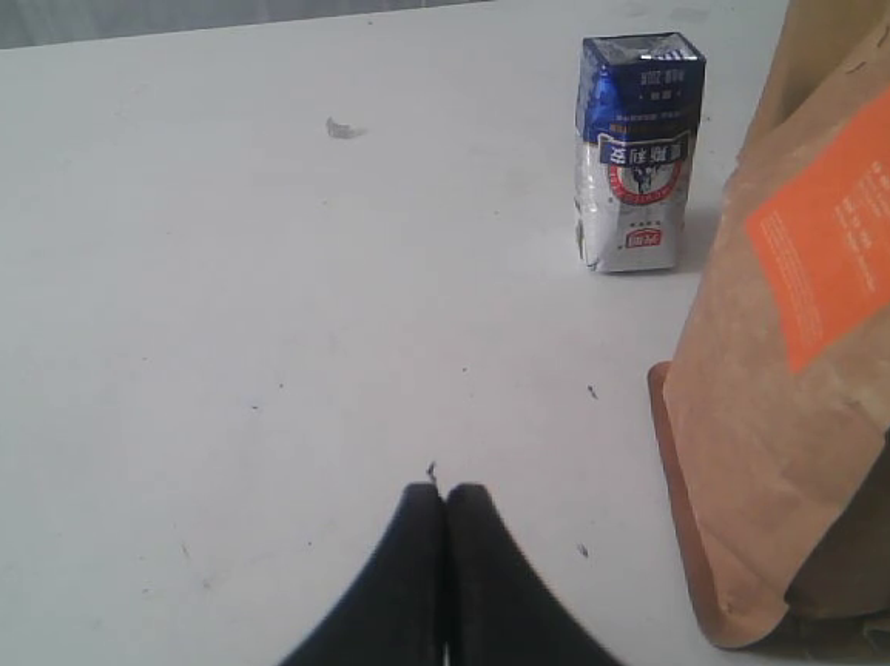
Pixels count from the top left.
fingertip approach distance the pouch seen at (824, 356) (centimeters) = 6.1
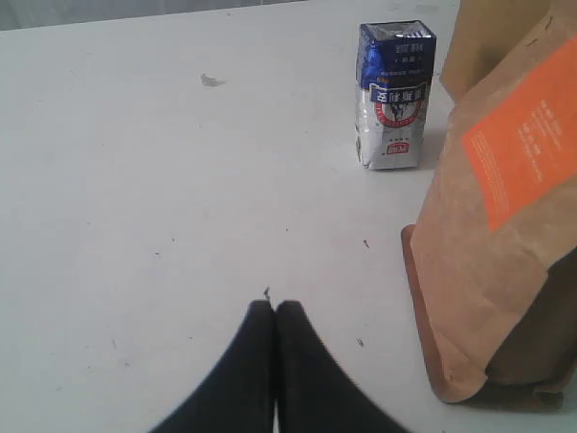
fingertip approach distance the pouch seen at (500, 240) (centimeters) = 6.2
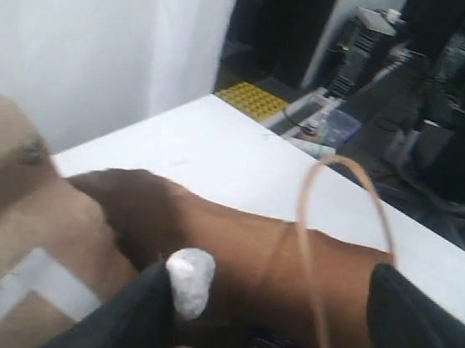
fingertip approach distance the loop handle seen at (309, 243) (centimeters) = 11.8
